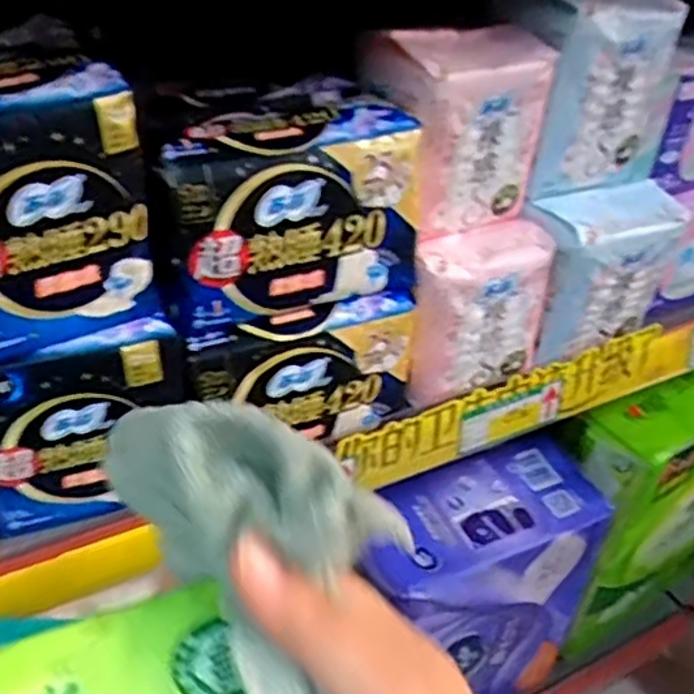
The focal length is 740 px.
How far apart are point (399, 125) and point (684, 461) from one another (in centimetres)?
41.5

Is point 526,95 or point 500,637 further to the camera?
point 500,637

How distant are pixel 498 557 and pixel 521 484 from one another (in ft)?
0.249

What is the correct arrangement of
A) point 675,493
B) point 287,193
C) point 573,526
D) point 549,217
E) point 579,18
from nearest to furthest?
point 287,193, point 579,18, point 549,217, point 573,526, point 675,493

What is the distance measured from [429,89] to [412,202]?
61 mm

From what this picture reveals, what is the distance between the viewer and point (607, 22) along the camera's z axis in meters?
0.424

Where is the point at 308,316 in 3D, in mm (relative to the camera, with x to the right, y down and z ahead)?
(-22, -17, 414)

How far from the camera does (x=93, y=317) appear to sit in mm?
353

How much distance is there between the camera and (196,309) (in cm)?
38.3

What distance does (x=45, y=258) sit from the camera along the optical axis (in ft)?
1.049

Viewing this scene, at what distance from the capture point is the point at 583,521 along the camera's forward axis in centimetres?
58.7

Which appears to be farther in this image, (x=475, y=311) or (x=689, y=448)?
(x=689, y=448)

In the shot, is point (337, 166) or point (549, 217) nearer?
point (337, 166)

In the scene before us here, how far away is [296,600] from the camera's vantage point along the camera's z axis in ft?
0.662

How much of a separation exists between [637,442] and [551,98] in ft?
0.995

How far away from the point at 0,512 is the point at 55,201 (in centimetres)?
17.5

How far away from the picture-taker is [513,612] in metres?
0.620

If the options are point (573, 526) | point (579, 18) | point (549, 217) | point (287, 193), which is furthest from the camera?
point (573, 526)

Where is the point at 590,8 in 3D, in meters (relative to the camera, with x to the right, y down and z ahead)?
(0.138, -0.191, 0.417)

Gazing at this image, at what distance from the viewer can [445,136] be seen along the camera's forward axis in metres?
0.413

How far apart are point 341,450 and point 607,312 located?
0.215 metres

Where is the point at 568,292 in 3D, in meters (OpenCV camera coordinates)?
(0.146, -0.036, 0.489)

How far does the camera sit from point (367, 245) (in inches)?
15.79
